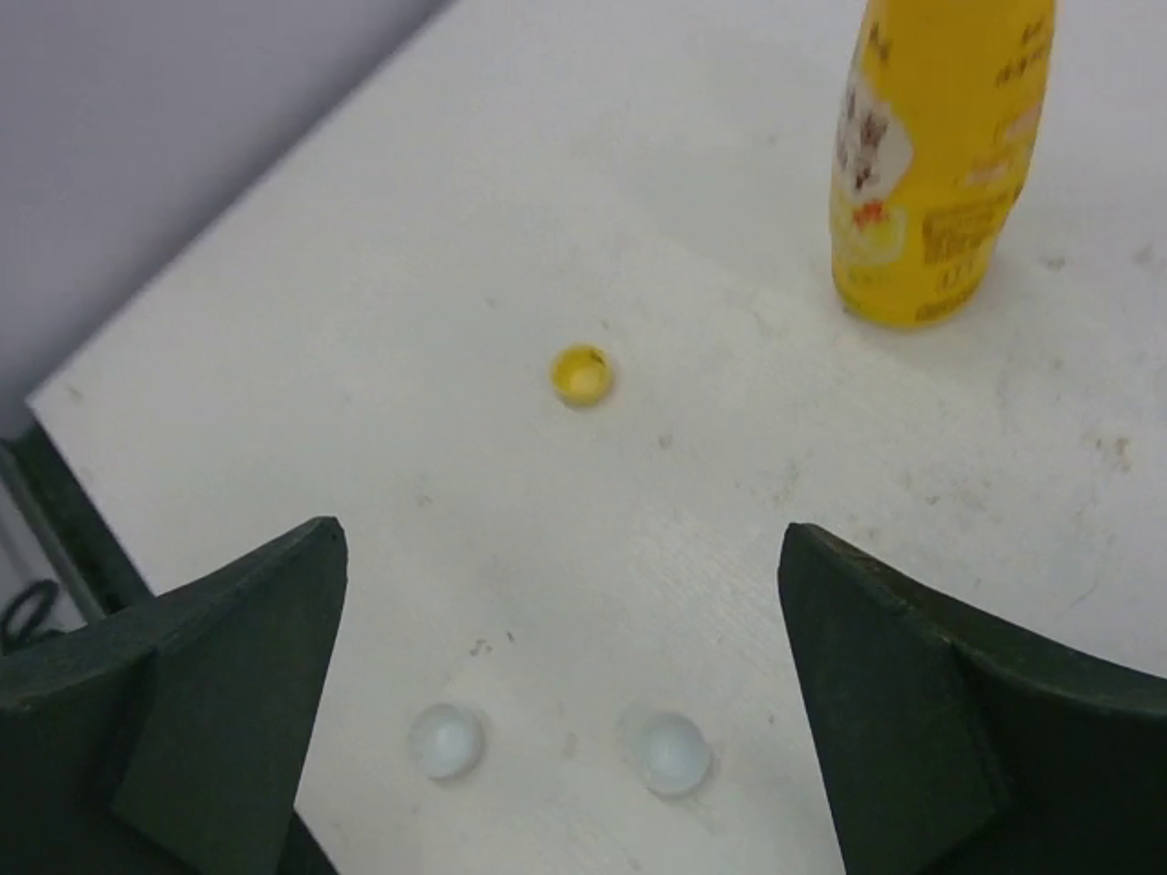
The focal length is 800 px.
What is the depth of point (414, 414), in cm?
43.0
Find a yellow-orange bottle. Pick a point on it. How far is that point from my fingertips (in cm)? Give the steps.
Where the fingertips would meet: at (561, 534), depth: about 14.9 cm
Yellow-orange bottle: at (950, 62), depth: about 24.4 cm
Ahead = object depth - fingertip depth = 24.4 - 14.9 = 9.5 cm
Right of the fingertips: about 11.9 cm
Down from the fingertips: about -13.5 cm
Total distance = sqrt(ahead^2 + right^2 + down^2) = sqrt(9.5^2 + 11.9^2 + (-13.5)^2) = 20.3 cm
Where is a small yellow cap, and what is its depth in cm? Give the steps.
Location: (580, 365)
Opposite edges: (551, 375), (611, 375)
Apparent size = 611 - 551 = 60 px
True size: about 3.1 cm
Depth = focal length * true size / apparent size = 800 * 3.1 / 60 = 41.3 cm
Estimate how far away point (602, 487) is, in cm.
38.1
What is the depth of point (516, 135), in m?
0.502
